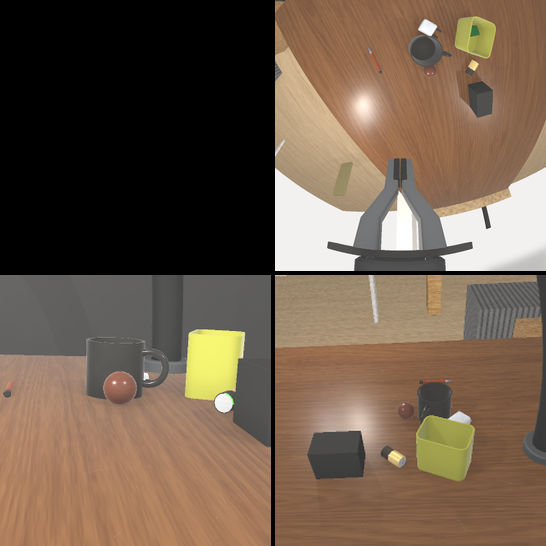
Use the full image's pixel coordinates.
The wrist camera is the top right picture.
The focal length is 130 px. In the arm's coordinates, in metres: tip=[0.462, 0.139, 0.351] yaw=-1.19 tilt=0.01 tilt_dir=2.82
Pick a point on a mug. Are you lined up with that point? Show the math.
Mug: at (426, 50)
Going straight down, the gripper lands at: (401, 68)
Offset right in the image ≈ 0.074 m
Offset up in the image ≈ 0.061 m
Image right, in the arm's axes = (cos(yaw), sin(yaw)) = (cos(-1.19), sin(-1.19)) = (0.372, -0.928)
Image up, in the arm's axes = (-sin(yaw), cos(yaw)) = (0.928, 0.372)
Move = offset right * image right + offset up * image up = 0.074 * (0.372, -0.928) + 0.061 * (0.928, 0.372) = (0.084, -0.046) m
New position = tip + move = (0.462, 0.139) + (0.084, -0.046) = (0.546, 0.093) m
Distance to move = sqrt(0.084^2 + (-0.046)^2) = 0.096 m
Lined up (within 0.02 m)? 0.096 >= 0.02, so no
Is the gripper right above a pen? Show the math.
Pen: at (375, 61)
Going straight down, the gripper lands at: (401, 68)
Offset right in the image ≈ -0.077 m
Offset up in the image ≈ 0.026 m
Image right, in the arm's axes = (cos(yaw), sin(yaw)) = (cos(-1.19), sin(-1.19)) = (0.372, -0.928)
Image up, in the arm's axes = (-sin(yaw), cos(yaw)) = (0.928, 0.372)
Move = offset right * image right + offset up * image up = -0.077 * (0.372, -0.928) + 0.026 * (0.928, 0.372) = (-0.005, 0.081) m
New position = tip + move = (0.462, 0.139) + (-0.005, 0.081) = (0.457, 0.220) m
Distance to move = sqrt((-0.005)^2 + 0.081^2) = 0.081 m
Lined up (within 0.02 m)? 0.081 >= 0.02, so no
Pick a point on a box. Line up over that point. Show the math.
Box: at (481, 98)
Going straight down, the gripper lands at: (401, 68)
Offset right in the image ≈ 0.251 m
Offset up in the image ≈ -0.052 m
Image right, in the arm's axes = (cos(yaw), sin(yaw)) = (cos(-1.19), sin(-1.19)) = (0.372, -0.928)
Image up, in the arm's axes = (-sin(yaw), cos(yaw)) = (0.928, 0.372)
Move = offset right * image right + offset up * image up = 0.251 * (0.372, -0.928) + (-0.052) * (0.928, 0.372) = (0.045, -0.252) m
New position = tip + move = (0.462, 0.139) + (0.045, -0.252) = (0.507, -0.113) m
Distance to move = sqrt(0.045^2 + (-0.252)^2) = 0.256 m
Already lined up (within 0.02 m)? 0.256 >= 0.02, so no
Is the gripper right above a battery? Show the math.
Battery: at (472, 68)
Going straight down, the gripper lands at: (401, 68)
Offset right in the image ≈ 0.219 m
Offset up in the image ≈ 0.031 m
Image right, in the arm's axes = (cos(yaw), sin(yaw)) = (cos(-1.19), sin(-1.19)) = (0.372, -0.928)
Image up, in the arm's axes = (-sin(yaw), cos(yaw)) = (0.928, 0.372)
Move = offset right * image right + offset up * image up = 0.219 * (0.372, -0.928) + 0.031 * (0.928, 0.372) = (0.110, -0.192) m
New position = tip + move = (0.462, 0.139) + (0.110, -0.192) = (0.572, -0.053) m
Distance to move = sqrt(0.110^2 + (-0.192)^2) = 0.221 m
Lined up (within 0.02 m)? 0.221 >= 0.02, so no
